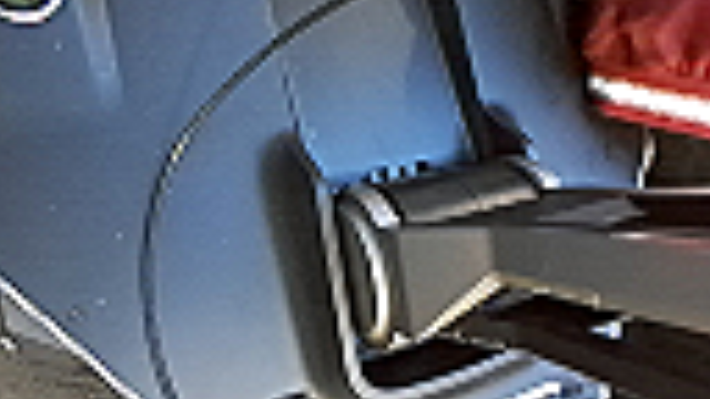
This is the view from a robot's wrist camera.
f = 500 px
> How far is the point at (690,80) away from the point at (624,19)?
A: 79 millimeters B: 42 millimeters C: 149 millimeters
A
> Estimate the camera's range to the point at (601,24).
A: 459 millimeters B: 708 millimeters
A
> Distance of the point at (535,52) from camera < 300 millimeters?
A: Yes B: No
B
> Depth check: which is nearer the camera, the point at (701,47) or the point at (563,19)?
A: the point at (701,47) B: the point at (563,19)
A
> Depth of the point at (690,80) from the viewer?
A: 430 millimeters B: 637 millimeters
A
